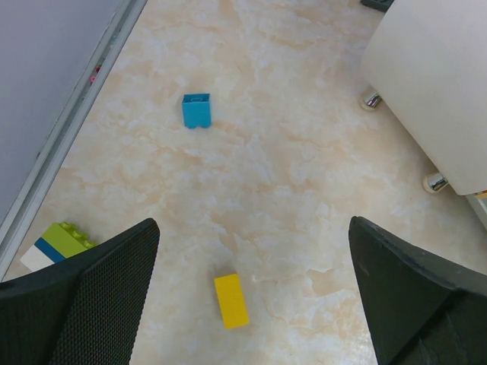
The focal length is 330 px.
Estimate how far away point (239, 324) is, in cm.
32.4
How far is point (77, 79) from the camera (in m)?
0.444
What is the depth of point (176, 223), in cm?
36.7
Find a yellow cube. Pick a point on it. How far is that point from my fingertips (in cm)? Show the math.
Where the fingertips would meet: pixel (253, 225), depth ≈ 14.9 cm
Yellow cube: pixel (227, 283), depth ≈ 33.2 cm
Forward = object depth − fingertip depth = 33.2 − 14.9 = 18.3 cm
Right of the fingertips ≈ -2.7 cm
Down from the fingertips ≈ 8.2 cm
Straight-line distance = √(forward² + right² + down²) = √(18.3² + (-2.7)² + 8.2²) = 20.2 cm
